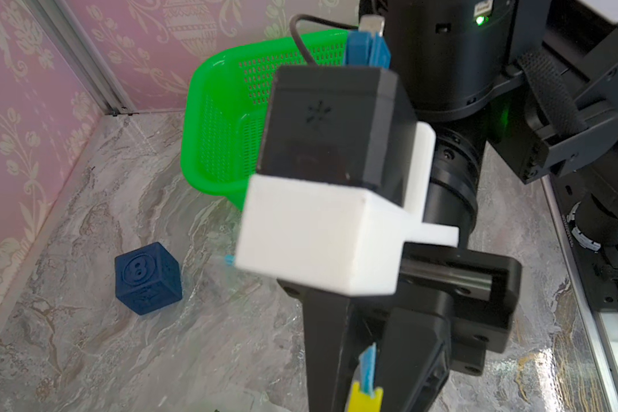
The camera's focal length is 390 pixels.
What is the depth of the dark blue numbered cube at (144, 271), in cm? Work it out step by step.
Actual span: about 7.4 cm
Opposite edges: (136, 249), (158, 309)
Span in pixels = sqrt((158 - 136)^2 + (309 - 249)^2) = 64 px
Distance = focal length * actual span / span in pixels = 390 * 7.4 / 64 = 45.1 cm
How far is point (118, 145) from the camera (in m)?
0.647
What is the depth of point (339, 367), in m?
0.141
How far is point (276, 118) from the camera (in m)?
0.085
